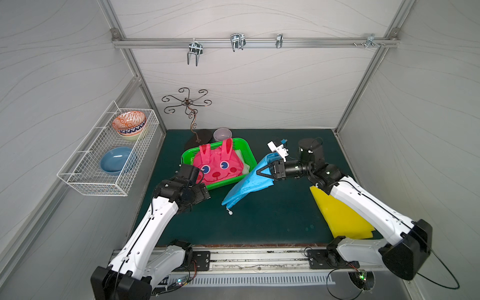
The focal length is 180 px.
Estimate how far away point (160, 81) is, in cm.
98.5
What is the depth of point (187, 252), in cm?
65.7
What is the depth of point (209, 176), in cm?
93.1
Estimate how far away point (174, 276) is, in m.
0.723
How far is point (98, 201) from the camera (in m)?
0.698
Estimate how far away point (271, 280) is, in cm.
71.5
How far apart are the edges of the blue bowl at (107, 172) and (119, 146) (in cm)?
9.9
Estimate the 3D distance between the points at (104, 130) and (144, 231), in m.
0.469
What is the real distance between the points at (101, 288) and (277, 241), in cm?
62.6
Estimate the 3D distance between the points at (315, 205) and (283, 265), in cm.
32.2
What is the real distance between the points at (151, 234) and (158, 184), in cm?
14.5
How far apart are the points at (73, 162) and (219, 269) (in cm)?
65.4
